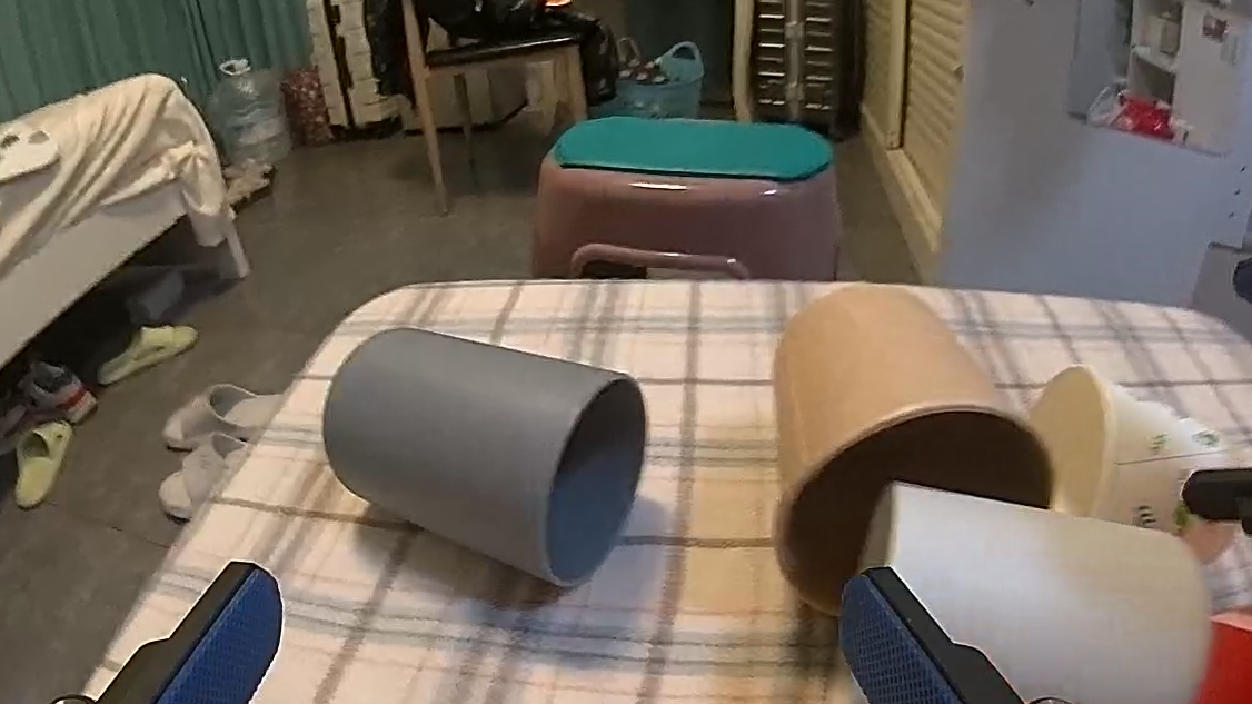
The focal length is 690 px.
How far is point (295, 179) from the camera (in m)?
2.35
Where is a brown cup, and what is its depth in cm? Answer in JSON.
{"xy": [883, 400], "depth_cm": 16.6}
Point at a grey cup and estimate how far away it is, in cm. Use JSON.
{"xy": [513, 456], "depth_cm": 19.7}
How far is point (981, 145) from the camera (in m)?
0.95
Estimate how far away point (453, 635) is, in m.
0.22
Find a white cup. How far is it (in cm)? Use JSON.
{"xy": [1124, 456], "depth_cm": 15.8}
